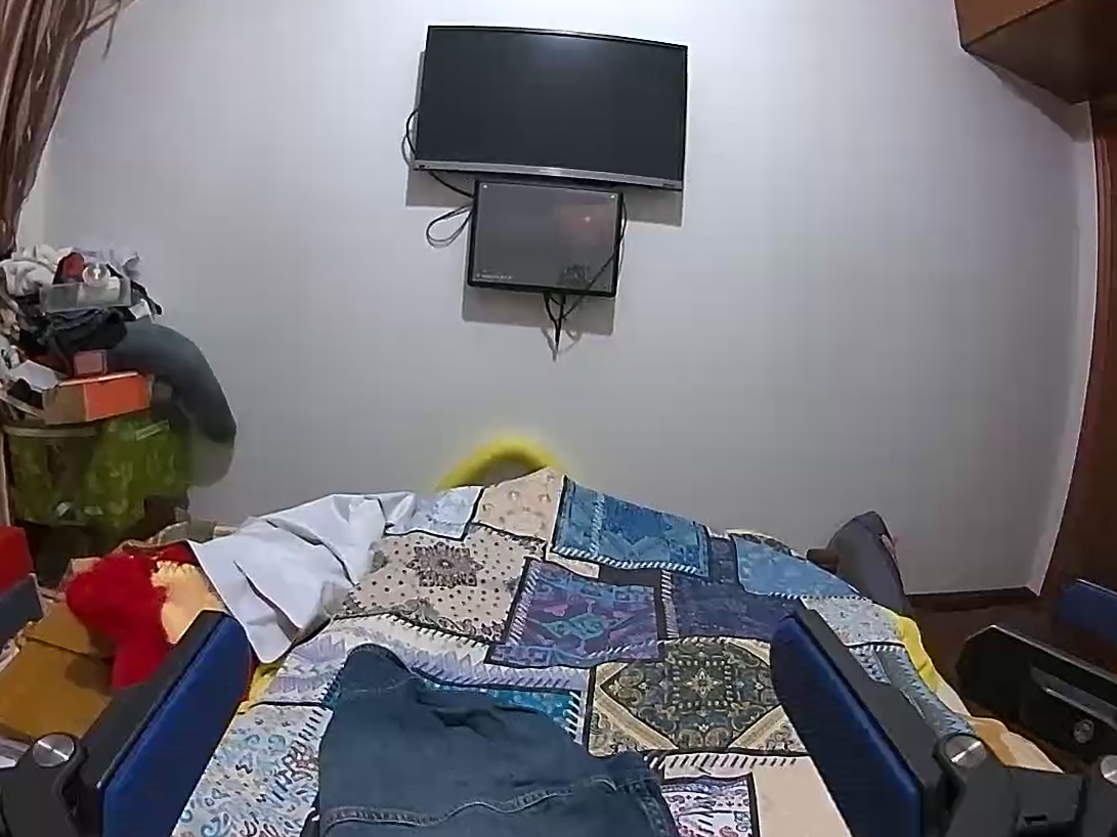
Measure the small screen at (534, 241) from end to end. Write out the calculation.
True size ≈ 41.4 cm
Opposite edges: (468, 236), (621, 249)
Size in pixels = sqrt((621 - 468)^2 + (249 - 236)^2) = 154 px
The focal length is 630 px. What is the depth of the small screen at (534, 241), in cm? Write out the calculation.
Distance from the camera = focal length * true size / size in pixels = 630 * 41.4 / 154 = 169.4 cm
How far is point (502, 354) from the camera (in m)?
1.778
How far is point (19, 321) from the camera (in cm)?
145.4
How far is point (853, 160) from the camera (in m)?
1.616
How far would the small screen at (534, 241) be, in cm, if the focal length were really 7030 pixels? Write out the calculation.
Distance from the camera = focal length * true size / size in pixels = 7030 * 41.4 / 154 = 1889.9 cm
